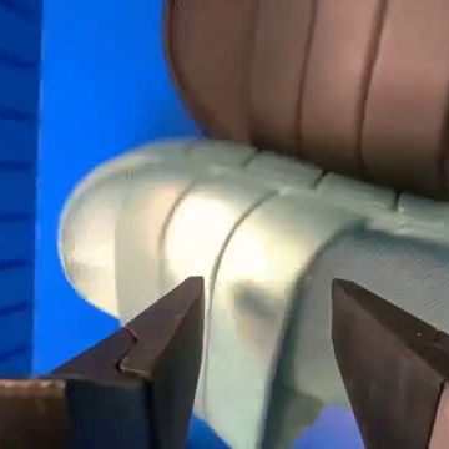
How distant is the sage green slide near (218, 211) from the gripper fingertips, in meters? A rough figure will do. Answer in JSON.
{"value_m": 0.03}
